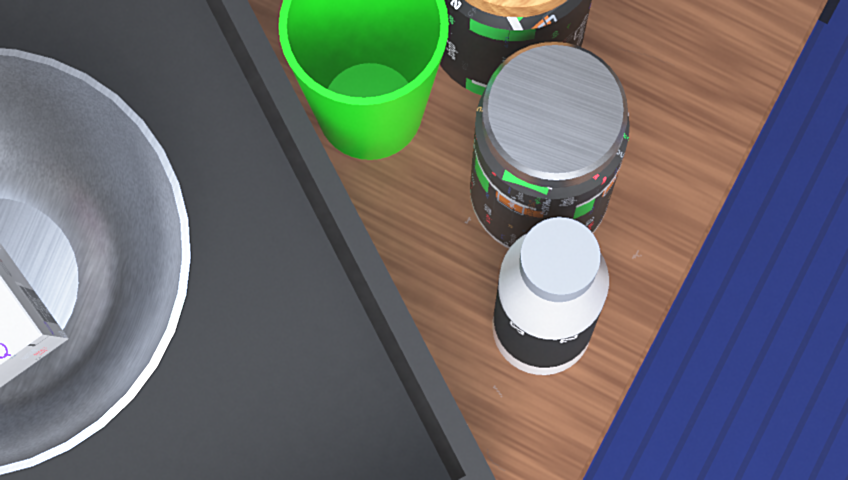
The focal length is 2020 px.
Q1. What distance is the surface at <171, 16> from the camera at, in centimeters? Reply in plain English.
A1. Looking through the camera, the surface at <171, 16> is about 91.2 cm away.

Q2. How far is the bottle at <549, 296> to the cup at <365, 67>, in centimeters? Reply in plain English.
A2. The cup at <365, 67> lies at a distance from the bottle at <549, 296> of about 18.7 cm.

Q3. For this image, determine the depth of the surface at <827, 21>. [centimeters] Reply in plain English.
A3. The depth of the surface at <827, 21> is 166.9 cm.

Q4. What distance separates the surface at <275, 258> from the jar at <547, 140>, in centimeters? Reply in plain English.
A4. The distance of the surface at <275, 258> from the jar at <547, 140> is about 15.9 cm.

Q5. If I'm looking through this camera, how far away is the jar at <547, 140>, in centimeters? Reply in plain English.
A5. The z-distance from the camera to the jar at <547, 140> is 78.1 cm.

